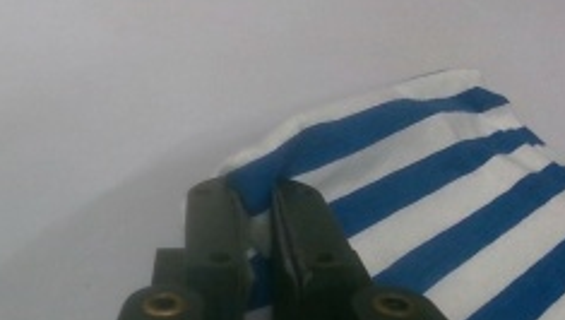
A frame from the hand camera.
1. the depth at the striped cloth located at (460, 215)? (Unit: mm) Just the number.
174
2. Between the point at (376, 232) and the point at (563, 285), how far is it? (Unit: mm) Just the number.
60
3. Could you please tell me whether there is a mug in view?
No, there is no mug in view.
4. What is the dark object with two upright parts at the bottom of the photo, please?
A robot gripper
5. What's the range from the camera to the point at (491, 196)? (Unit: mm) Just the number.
184
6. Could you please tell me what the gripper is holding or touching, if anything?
The gripper is holding a blue and white striped cloth.
